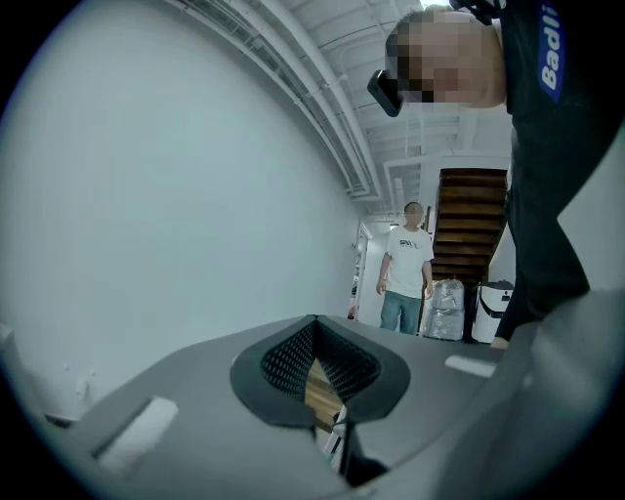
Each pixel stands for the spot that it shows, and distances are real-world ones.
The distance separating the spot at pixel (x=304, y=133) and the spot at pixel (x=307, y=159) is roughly twenty-seven centimetres.
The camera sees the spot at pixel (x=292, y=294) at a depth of one hundred eighteen centimetres.
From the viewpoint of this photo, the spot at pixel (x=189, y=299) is fifty-seven centimetres away.
